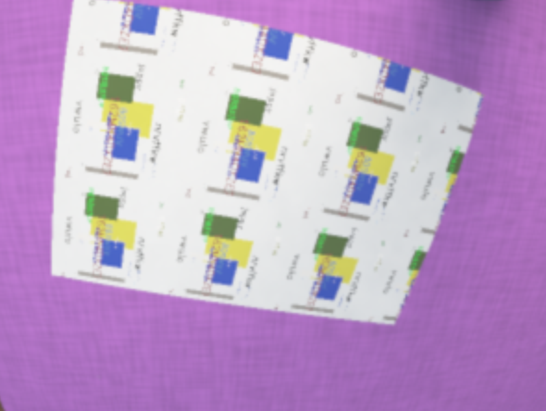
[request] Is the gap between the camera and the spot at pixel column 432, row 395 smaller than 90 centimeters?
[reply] yes
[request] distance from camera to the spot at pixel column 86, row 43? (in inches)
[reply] 10.1 inches
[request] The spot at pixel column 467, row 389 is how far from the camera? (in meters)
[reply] 0.443 meters
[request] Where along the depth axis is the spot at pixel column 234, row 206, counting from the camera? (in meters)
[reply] 0.317 meters
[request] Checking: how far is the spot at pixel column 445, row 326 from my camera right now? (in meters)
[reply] 0.396 meters
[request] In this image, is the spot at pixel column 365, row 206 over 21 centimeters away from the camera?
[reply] yes
